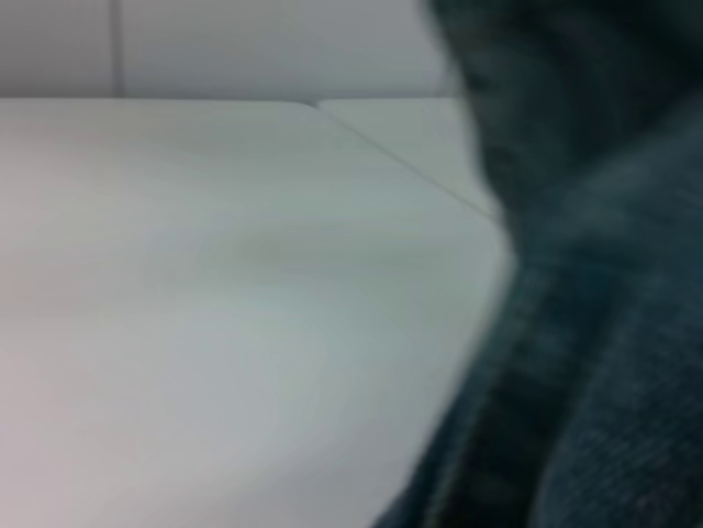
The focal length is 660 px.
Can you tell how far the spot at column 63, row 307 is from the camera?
That's 12.5 in.

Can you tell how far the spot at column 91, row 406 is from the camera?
That's 10.3 in.

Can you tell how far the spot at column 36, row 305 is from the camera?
That's 12.4 in.

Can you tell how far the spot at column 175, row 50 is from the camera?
That's 24.4 in.

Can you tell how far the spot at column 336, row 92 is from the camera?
That's 28.9 in.

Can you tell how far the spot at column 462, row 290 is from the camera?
That's 15.5 in.

